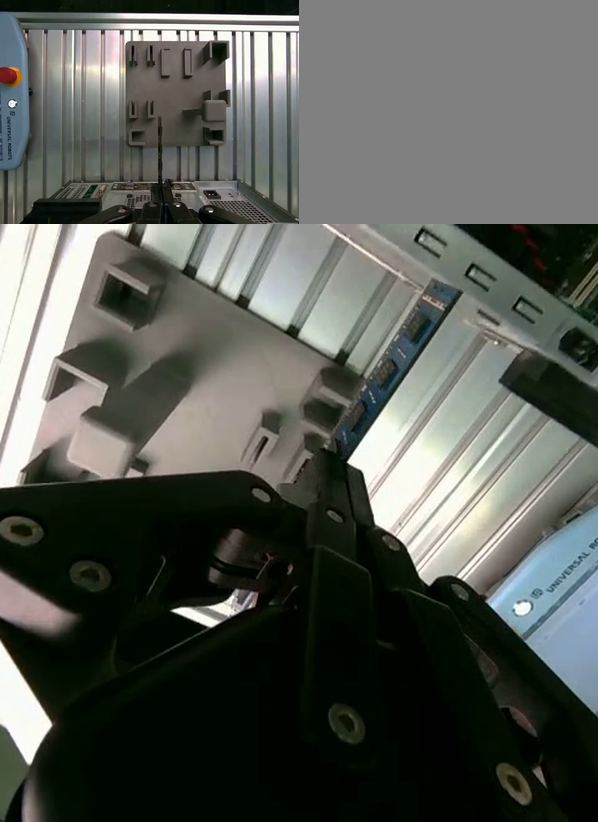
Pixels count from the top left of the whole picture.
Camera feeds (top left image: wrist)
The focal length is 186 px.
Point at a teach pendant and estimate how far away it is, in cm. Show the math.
Location: (11, 93)
Endpoints: (16, 18), (16, 168)
Span in pixels = 168 − 18 = 150 px
Real span ≈ 28.0 cm
Depth = focal length × real span ÷ span in pixels = 186 × 28.0 ÷ 150 = 34.7 cm
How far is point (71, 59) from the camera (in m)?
0.382
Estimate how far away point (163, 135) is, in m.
0.379
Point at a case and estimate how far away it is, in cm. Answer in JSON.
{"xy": [220, 196], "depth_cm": 33.6}
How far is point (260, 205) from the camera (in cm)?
29.8
